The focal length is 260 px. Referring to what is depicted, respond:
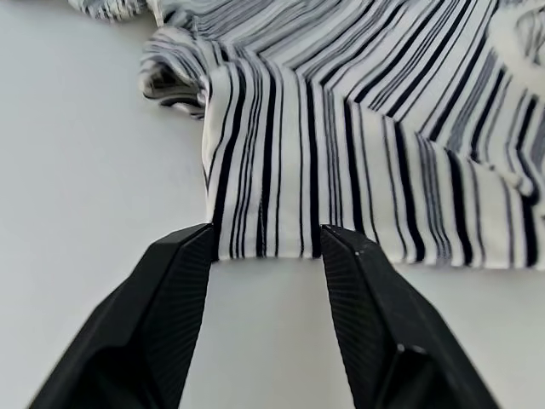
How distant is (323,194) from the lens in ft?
0.379

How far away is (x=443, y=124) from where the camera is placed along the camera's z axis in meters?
0.136

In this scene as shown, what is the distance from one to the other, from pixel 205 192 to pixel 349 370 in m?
0.083

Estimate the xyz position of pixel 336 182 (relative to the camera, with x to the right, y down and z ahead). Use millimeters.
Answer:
(28, -17, 118)

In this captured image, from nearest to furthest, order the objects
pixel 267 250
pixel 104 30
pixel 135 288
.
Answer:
pixel 135 288, pixel 267 250, pixel 104 30

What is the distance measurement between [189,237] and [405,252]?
9.2cm

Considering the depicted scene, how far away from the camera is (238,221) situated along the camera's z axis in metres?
0.107

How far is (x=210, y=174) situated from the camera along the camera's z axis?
0.365 ft

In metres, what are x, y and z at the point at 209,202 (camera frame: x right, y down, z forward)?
(-0.028, -0.007, 0.108)

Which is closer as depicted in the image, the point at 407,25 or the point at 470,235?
the point at 470,235

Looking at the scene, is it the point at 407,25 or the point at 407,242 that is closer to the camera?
the point at 407,242

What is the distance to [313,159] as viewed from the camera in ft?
0.392

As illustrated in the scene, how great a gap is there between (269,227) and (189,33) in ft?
0.380

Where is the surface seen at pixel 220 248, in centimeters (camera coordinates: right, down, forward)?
(-2.2, 1.2, 10.3)

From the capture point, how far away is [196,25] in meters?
0.142

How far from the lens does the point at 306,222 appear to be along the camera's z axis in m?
0.110

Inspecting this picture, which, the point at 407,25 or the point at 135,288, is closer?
the point at 135,288

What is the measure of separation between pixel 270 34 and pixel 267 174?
0.302 ft

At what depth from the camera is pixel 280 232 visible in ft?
0.353

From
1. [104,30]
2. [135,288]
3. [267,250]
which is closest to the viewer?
[135,288]

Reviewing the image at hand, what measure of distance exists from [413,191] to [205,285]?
0.101 meters

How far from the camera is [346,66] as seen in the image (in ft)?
0.480
